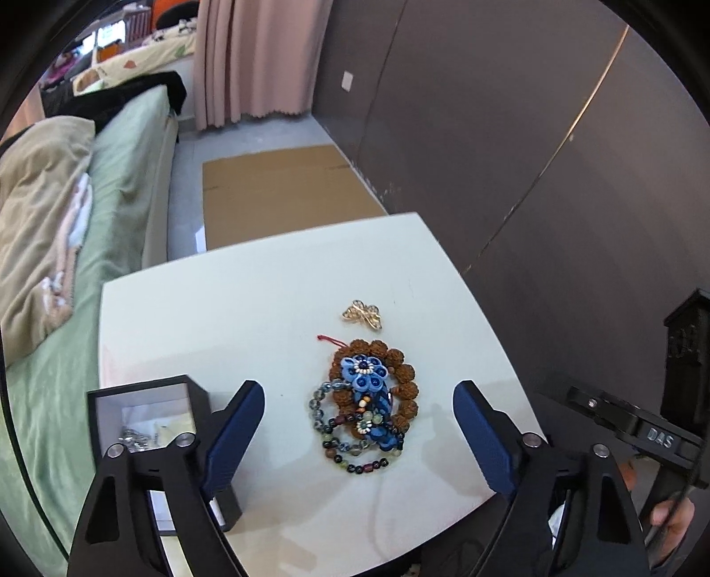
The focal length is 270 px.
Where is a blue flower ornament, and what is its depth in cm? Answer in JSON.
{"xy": [364, 371], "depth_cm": 21.4}
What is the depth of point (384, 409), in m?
0.217
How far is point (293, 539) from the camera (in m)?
0.162
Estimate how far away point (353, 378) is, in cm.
21.2
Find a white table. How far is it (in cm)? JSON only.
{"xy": [266, 311], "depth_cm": 26.1}
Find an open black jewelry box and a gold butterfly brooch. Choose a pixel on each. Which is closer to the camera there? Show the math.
Open black jewelry box: pixel (142, 413), depth ~ 17.6 cm
Gold butterfly brooch: pixel (363, 314), depth ~ 27.6 cm
Compare the depths: 17.6 < 27.6
Answer: open black jewelry box
